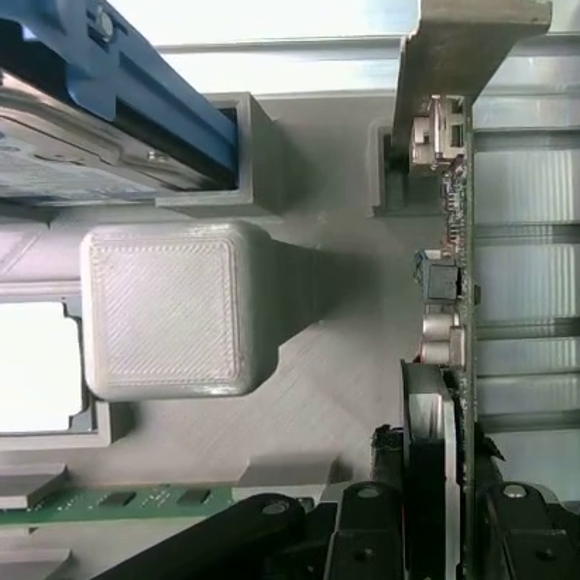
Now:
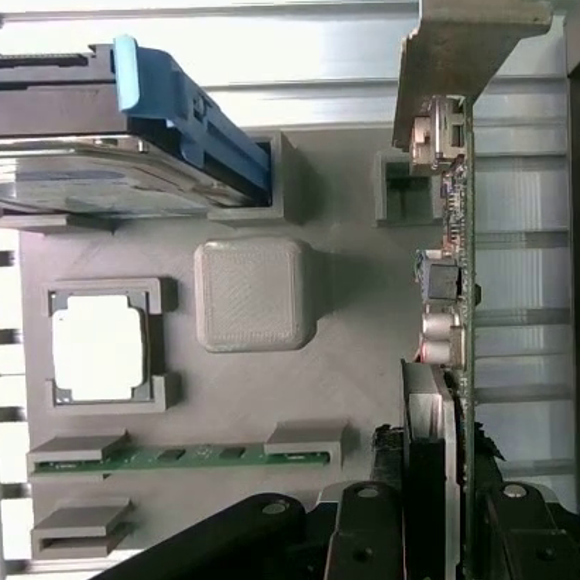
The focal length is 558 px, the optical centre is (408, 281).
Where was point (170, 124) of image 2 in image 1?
[30, 35]
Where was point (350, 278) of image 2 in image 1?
[340, 280]
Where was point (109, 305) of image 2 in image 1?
[40, 314]
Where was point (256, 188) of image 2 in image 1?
[215, 165]
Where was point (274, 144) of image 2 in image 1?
[241, 110]
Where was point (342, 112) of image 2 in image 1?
[333, 78]
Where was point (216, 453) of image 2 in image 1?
[174, 497]
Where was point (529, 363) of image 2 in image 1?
[558, 383]
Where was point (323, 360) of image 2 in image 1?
[307, 381]
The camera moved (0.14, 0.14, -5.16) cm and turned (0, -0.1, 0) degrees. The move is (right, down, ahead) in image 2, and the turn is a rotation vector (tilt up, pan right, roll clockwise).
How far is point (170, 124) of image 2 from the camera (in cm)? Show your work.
In image 1: (30, 35)
Lens distortion: too large to triangulate
Depth by eye ≈ 13.4 cm
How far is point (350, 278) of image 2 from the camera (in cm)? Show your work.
In image 1: (340, 280)
Lens distortion: small
Without the rotation = (340, 280) rotated by (0, 0.1, 0) degrees = (341, 280)
Parallax in x = 341 - 350 = -9 px, too small to triangulate
Depth by eye ≈ 28.0 cm
